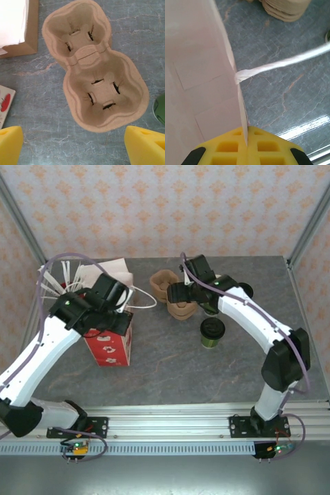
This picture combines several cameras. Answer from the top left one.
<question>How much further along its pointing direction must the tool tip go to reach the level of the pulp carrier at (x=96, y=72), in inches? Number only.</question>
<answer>5</answer>
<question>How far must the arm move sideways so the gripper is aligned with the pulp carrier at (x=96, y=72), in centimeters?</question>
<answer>4 right</answer>
